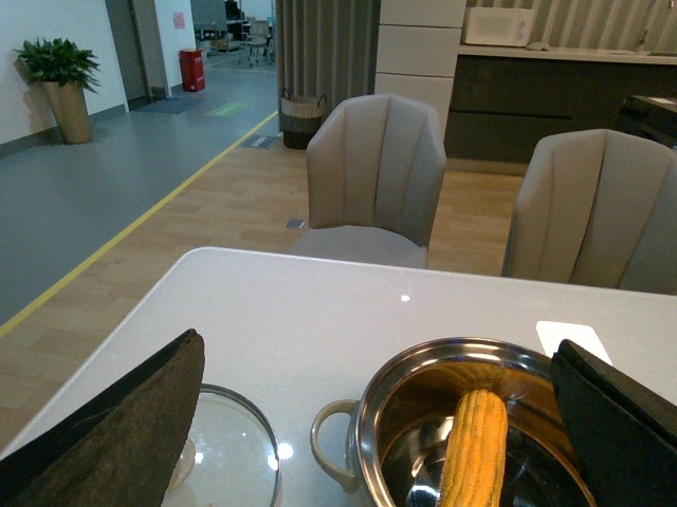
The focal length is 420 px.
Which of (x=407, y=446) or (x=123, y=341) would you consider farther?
(x=123, y=341)

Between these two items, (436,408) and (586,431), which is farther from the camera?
(436,408)

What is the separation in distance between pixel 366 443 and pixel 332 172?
1.257 meters

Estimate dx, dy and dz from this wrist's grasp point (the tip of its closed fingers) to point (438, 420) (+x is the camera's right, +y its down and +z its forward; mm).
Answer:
(94, 143, 325)

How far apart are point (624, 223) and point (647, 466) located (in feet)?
4.142

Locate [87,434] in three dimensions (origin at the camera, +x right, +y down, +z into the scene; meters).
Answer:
(-0.039, 0.027, 0.065)

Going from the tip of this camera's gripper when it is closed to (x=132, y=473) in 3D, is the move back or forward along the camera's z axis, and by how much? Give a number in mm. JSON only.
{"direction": "back", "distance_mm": 30}

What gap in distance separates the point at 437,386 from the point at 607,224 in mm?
978

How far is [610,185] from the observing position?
3.629 ft

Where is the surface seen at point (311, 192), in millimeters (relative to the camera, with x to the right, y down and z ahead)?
(-92, -239, 1512)

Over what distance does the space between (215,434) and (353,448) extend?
0.751 feet

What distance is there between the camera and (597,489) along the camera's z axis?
0.086 metres

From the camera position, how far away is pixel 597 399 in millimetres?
84

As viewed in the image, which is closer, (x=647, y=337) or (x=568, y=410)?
(x=568, y=410)

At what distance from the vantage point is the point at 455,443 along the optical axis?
37.8 cm

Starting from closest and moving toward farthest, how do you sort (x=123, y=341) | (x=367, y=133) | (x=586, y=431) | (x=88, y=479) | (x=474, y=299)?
1. (x=88, y=479)
2. (x=586, y=431)
3. (x=123, y=341)
4. (x=474, y=299)
5. (x=367, y=133)

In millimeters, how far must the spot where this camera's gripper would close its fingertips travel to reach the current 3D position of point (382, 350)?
537

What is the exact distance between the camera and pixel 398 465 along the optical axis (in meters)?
0.401

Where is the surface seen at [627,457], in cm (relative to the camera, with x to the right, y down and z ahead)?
(5.4, 3.7, 7.7)

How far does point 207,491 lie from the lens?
0.431m

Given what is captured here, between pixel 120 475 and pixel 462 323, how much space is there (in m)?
0.660

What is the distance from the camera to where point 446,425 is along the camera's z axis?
1.398ft

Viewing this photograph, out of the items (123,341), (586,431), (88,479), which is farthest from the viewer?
(123,341)

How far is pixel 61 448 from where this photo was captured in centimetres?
6.3

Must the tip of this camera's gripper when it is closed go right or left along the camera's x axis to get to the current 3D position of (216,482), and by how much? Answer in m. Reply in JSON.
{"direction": "left", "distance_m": 0.136}

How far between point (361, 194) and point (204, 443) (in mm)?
1202

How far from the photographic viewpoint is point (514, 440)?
0.411 m
